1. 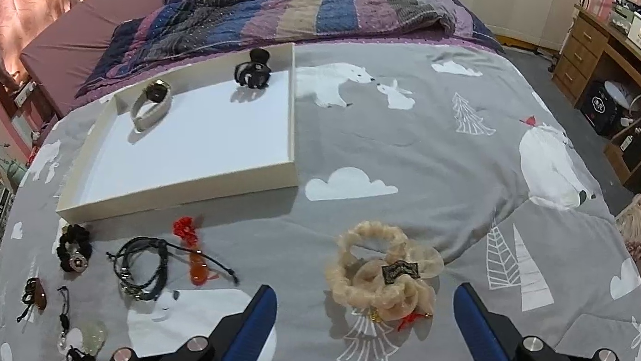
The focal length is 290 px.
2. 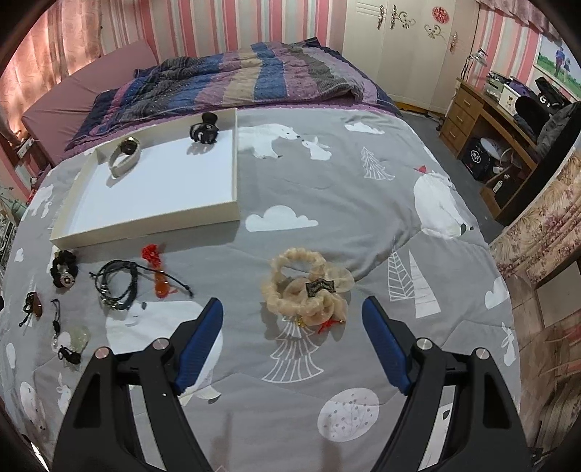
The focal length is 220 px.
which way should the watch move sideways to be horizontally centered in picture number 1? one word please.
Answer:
Right.
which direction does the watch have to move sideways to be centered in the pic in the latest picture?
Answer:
Right.
